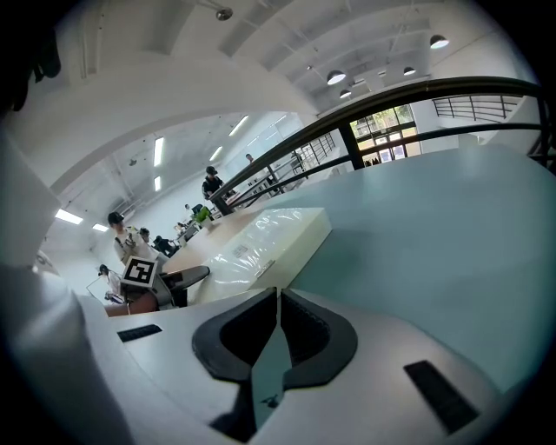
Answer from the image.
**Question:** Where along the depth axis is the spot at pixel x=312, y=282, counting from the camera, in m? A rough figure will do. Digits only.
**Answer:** 0.19

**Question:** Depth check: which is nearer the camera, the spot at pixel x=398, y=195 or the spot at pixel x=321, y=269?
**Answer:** spot at pixel x=321, y=269

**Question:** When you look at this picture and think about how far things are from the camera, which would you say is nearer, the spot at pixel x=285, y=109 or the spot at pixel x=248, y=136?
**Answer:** spot at pixel x=285, y=109

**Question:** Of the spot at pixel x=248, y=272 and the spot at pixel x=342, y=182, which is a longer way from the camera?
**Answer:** spot at pixel x=342, y=182

